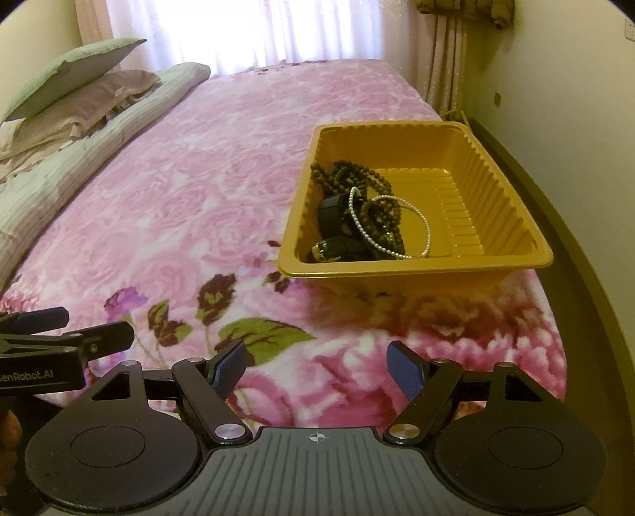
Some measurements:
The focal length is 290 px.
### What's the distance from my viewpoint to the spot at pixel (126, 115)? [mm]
The depth is 644 mm.

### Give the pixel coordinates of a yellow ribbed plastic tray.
(492, 190)

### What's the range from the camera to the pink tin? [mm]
I'd need a view that shows the pink tin, and this one doesn't.

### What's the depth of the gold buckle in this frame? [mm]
The gold buckle sits about 231 mm away.

